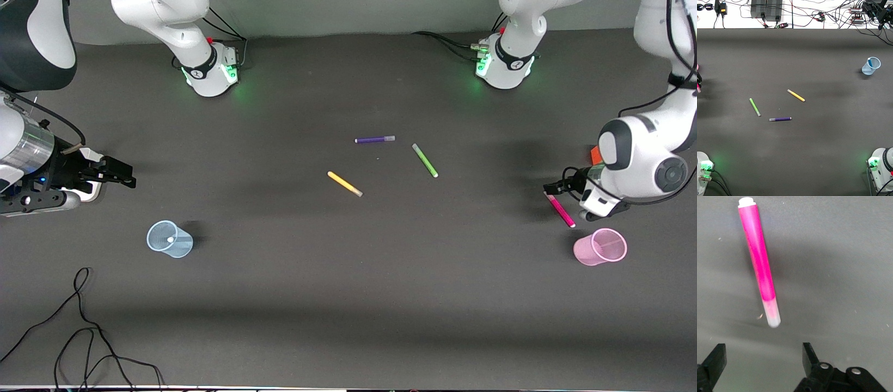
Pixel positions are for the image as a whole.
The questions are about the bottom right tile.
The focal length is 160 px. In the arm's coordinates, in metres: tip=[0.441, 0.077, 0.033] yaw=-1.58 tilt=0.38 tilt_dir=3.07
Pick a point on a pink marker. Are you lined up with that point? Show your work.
Pink marker: pixel (760, 264)
Going straight down, the gripper lands at: (767, 327)
Gap right in the picture: about -0.003 m
Gap up in the picture: about 0.089 m
Picture right, in the arm's axes = (cos(yaw), sin(yaw)) = (cos(-1.58), sin(-1.58)) = (-0.009, -1.000)
Picture up, in the arm's axes = (-sin(yaw), cos(yaw)) = (1.000, -0.009)
Move = gap right * picture right + gap up * picture up = -0.003 * (-0.009, -1.000) + 0.089 * (1.000, -0.009) = (0.089, 0.002) m
New position = tip + move = (0.441, 0.077) + (0.089, 0.002) = (0.530, 0.079) m
Length of the move = sqrt(0.089^2 + 0.002^2) = 0.089 m
Lined up (within 0.02 m)? 0.089 >= 0.02, so no
